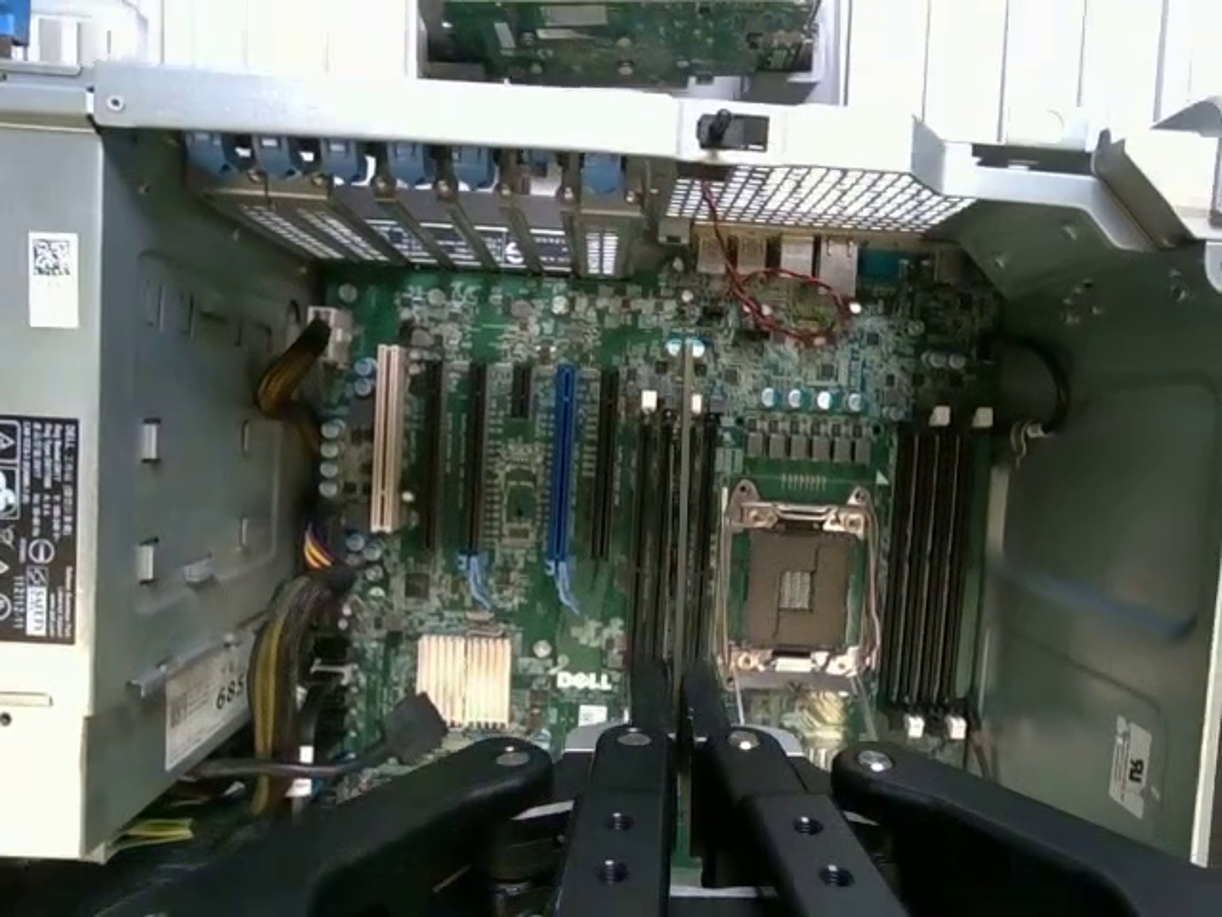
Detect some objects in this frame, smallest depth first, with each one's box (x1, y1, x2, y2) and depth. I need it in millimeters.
1. metal computer case: [0, 65, 1222, 862], 288 mm
2. green circuit board: [445, 0, 819, 86], 315 mm
3. black memory slot: [508, 363, 533, 420], 350 mm
4. black memory slot: [460, 363, 489, 556], 353 mm
5. red wire: [701, 181, 852, 346], 353 mm
6. black memory slot: [590, 369, 619, 560], 353 mm
7. black memory slot: [416, 361, 445, 550], 354 mm
8. blue expansion slot: [546, 365, 579, 611], 357 mm
9. black memory slot: [685, 415, 720, 659], 358 mm
10. green circuit board: [325, 252, 997, 753], 359 mm
11. beige heatsink: [416, 634, 512, 728], 360 mm
12. black memory slot: [936, 434, 981, 709], 360 mm
13. black memory slot: [647, 413, 678, 655], 360 mm
14. black memory slot: [903, 432, 941, 705], 361 mm
15. black memory slot: [628, 415, 659, 659], 363 mm
16. black memory slot: [880, 428, 916, 707], 366 mm
17. black memory slot: [916, 430, 960, 709], 368 mm

